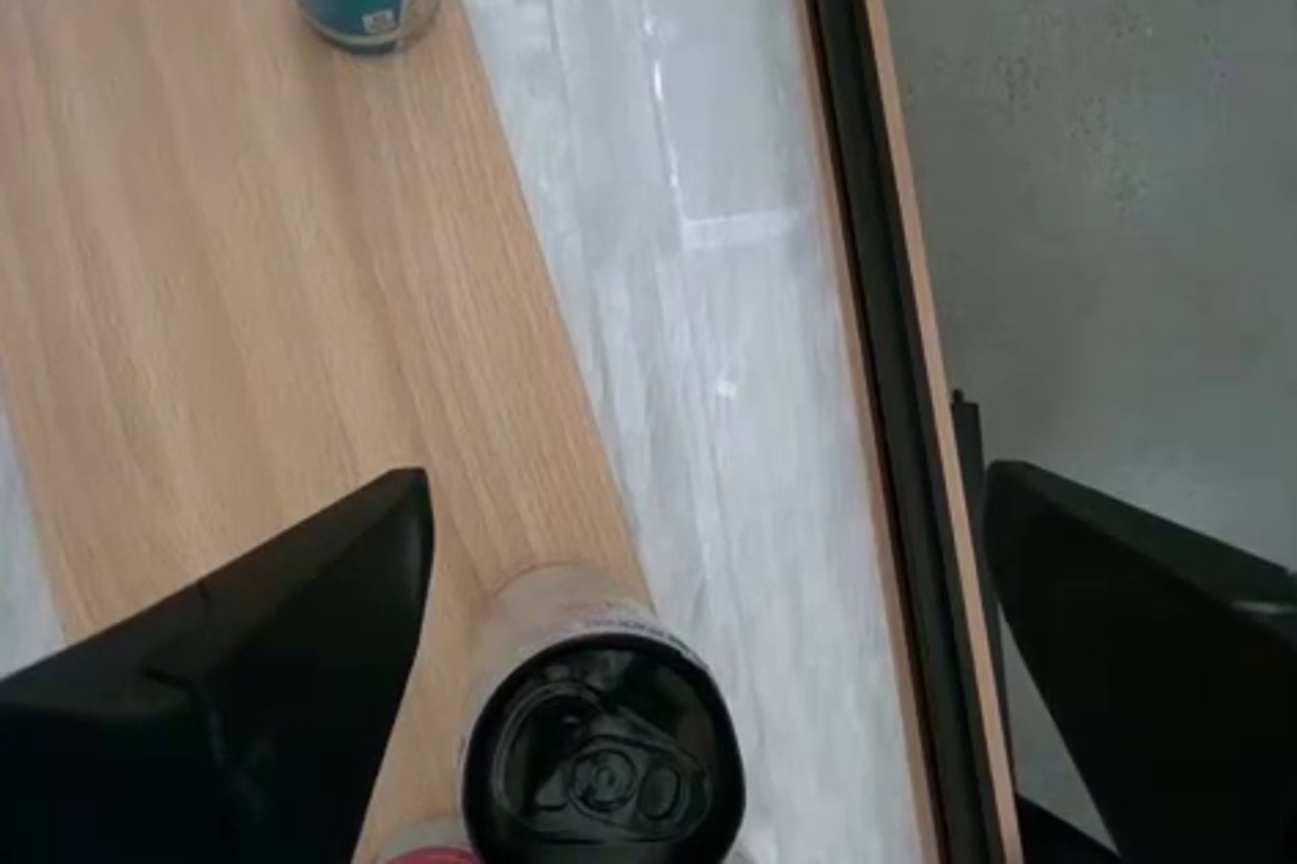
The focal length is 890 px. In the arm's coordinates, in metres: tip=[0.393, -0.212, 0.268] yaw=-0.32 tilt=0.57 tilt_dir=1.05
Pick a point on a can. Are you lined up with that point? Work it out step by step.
Can: at (604, 780)
Where the gripper would land: (569, 540)
Error right in the image ≈ -0.004 m
Error up in the image ≈ -0.046 m
Image right, in the arm's axes = (cos(yaw), sin(yaw)) = (cos(-0.32), sin(-0.32)) = (0.949, -0.315)
Image up, in the arm's axes = (-sin(yaw), cos(yaw)) = (0.315, 0.949)
Move = error right * image right + error up * image up = -0.004 * (0.949, -0.315) + (-0.046) * (0.315, 0.949) = (-0.018, -0.042) m
New position = tip + move = (0.393, -0.212) + (-0.018, -0.042) = (0.375, -0.254) m
Length of the move = sqrt((-0.018)^2 + (-0.042)^2) = 0.046 m
Lined up (within 0.02 m)? 0.046 >= 0.02, so no
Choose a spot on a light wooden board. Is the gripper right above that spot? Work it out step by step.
Light wooden board: at (270, 311)
Where the gripper would land: (569, 540)
Error right in the image ≈ -0.110 m
Error up in the image ≈ 0.080 m
Image right, in the arm's axes = (cos(yaw), sin(yaw)) = (cos(-0.32), sin(-0.32)) = (0.949, -0.315)
Image up, in the arm's axes = (-sin(yaw), cos(yaw)) = (0.315, 0.949)
Move = error right * image right + error up * image up = -0.110 * (0.949, -0.315) + 0.080 * (0.315, 0.949) = (-0.079, 0.111) m
New position = tip + move = (0.393, -0.212) + (-0.079, 0.111) = (0.314, -0.101) m
Length of the move = sqrt((-0.079)^2 + 0.111^2) = 0.136 m
Lined up (within 0.02 m)? 0.136 >= 0.02, so no
